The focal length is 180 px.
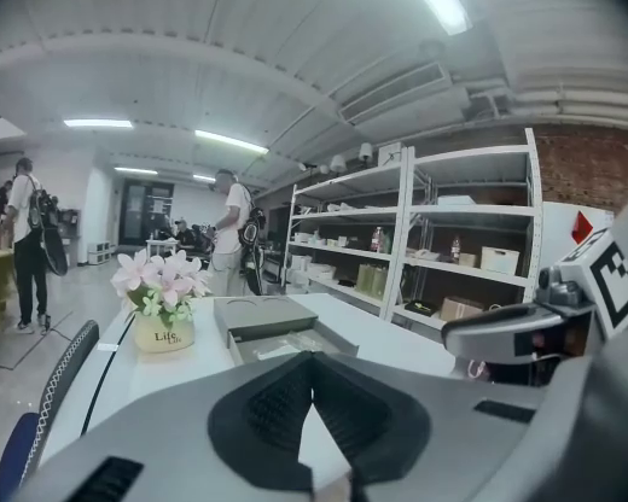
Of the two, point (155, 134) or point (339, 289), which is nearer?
point (339, 289)

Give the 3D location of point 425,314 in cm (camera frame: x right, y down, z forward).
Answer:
(87.4, 48.0, 125.2)

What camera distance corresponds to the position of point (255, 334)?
1.179ft

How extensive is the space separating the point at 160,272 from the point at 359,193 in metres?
2.680

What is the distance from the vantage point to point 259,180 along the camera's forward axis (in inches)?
210.31

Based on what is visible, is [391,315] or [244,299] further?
[391,315]

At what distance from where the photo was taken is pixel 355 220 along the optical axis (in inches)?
94.87

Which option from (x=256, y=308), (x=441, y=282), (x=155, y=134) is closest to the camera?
(x=256, y=308)

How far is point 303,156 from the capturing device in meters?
3.747

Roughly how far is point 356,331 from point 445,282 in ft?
5.433

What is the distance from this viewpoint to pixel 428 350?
0.425 metres

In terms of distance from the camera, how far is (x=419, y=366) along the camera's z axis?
35.1 cm

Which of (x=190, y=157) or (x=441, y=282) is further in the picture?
(x=190, y=157)

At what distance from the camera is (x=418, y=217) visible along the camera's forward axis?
1.511m

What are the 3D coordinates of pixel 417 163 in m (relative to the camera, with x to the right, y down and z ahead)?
(0.879, -0.756, 1.388)

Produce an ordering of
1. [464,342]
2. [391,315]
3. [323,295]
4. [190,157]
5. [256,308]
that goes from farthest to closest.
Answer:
[190,157]
[391,315]
[323,295]
[256,308]
[464,342]

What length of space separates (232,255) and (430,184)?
2.134m

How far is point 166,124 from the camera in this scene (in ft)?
7.703

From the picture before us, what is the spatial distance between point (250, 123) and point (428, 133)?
102.61 inches

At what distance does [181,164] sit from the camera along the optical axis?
13.664ft

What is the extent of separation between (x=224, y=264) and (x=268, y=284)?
1.772 meters

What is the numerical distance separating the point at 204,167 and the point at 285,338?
574.3 centimetres

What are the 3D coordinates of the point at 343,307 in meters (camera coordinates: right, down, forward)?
(0.123, 0.231, 0.726)
